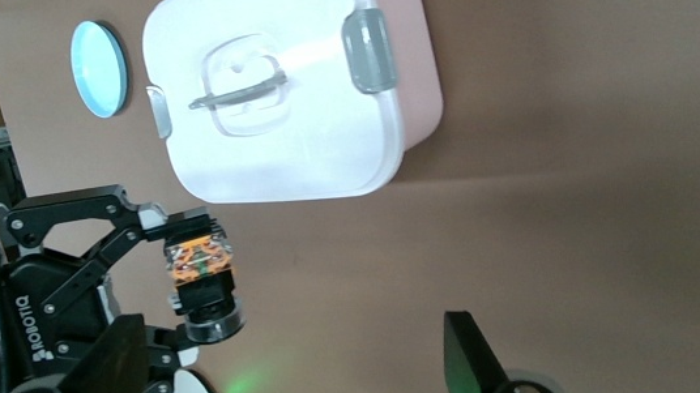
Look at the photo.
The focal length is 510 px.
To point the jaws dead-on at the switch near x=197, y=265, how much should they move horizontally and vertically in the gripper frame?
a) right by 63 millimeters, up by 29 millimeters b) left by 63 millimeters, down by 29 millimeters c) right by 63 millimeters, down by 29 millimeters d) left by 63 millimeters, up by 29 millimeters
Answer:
b)
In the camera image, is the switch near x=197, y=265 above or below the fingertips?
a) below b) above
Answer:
b)
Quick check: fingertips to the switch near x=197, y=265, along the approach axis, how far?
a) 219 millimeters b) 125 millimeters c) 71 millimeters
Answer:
b)
